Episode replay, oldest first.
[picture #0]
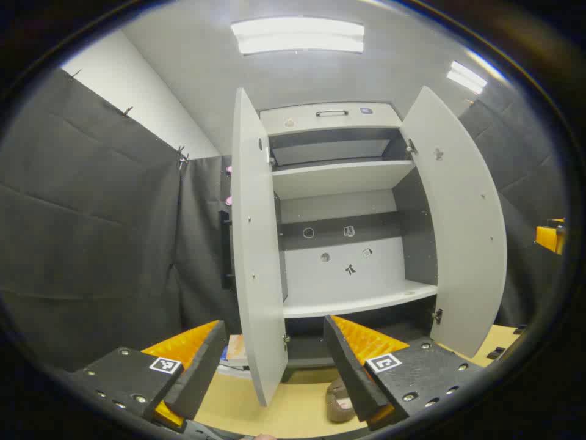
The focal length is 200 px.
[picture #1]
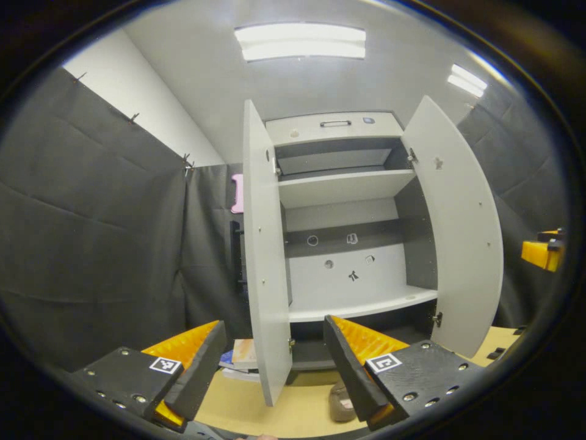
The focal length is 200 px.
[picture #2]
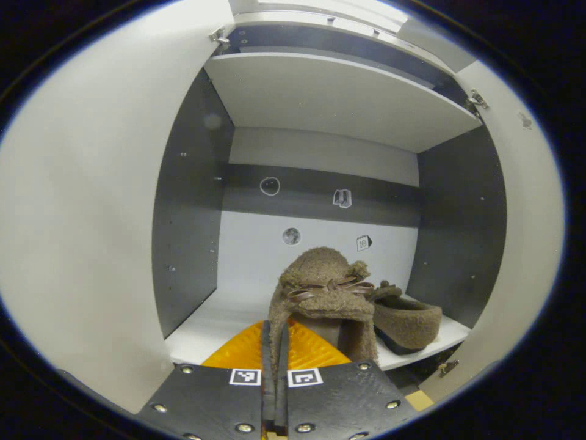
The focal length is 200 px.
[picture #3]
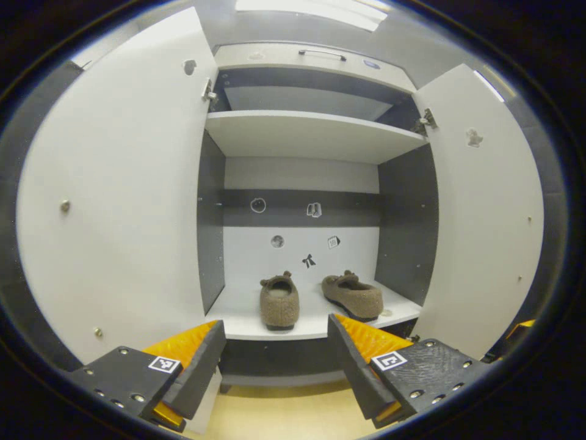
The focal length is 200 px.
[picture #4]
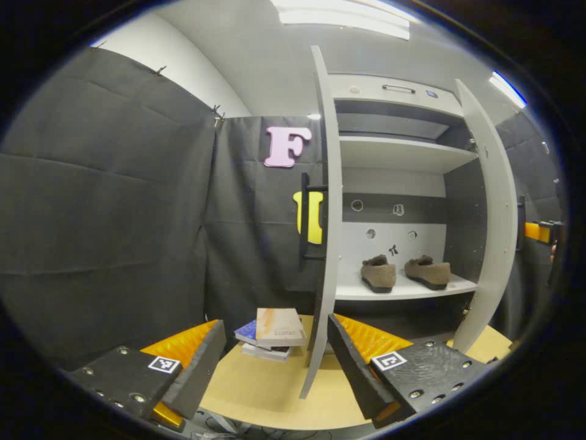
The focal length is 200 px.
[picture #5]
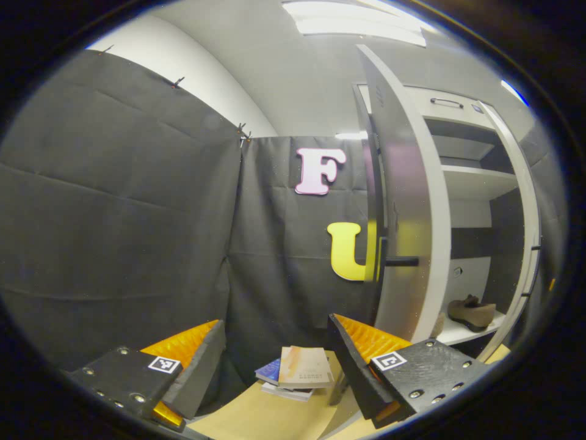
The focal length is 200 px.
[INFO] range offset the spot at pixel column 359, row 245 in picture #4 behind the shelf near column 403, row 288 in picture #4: 236mm.
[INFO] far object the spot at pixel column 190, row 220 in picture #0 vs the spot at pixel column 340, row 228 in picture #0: The spot at pixel column 190, row 220 in picture #0.
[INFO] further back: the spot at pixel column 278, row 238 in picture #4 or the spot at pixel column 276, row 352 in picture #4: The spot at pixel column 278, row 238 in picture #4.
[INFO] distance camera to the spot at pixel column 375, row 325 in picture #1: 604mm.
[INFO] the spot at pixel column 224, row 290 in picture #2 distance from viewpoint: 412mm.
